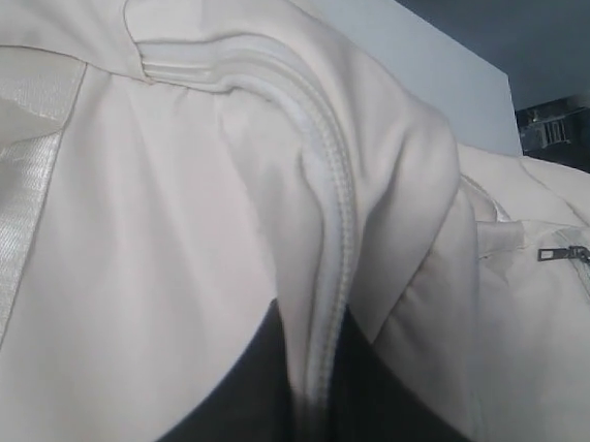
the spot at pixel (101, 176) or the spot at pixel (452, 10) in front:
the spot at pixel (101, 176)
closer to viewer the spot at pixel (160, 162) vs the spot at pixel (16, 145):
the spot at pixel (16, 145)
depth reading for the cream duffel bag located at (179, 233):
22 centimetres
